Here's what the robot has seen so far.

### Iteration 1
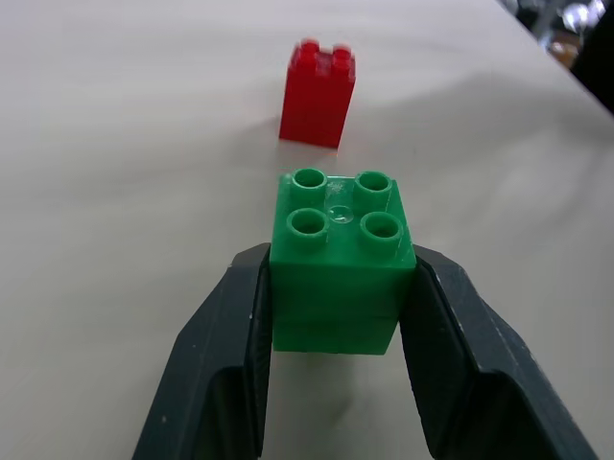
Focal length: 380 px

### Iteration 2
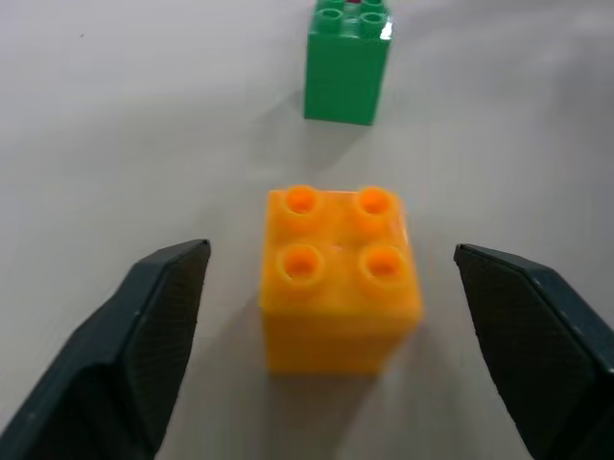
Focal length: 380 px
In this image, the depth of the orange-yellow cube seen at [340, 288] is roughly 3.2 inches.
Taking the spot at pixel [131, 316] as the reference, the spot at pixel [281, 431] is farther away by 1.4 inches.
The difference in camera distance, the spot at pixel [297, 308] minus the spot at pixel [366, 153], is -3.4 inches.
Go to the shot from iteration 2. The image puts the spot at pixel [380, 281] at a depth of 3.1 inches.
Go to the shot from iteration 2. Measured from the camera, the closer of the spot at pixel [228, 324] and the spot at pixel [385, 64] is the spot at pixel [228, 324].
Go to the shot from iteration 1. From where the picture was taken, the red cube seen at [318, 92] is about 7.1 inches away.
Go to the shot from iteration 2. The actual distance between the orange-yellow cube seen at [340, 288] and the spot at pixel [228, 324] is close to 1.7 inches.
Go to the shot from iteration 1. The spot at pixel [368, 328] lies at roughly 3.8 inches from the camera.
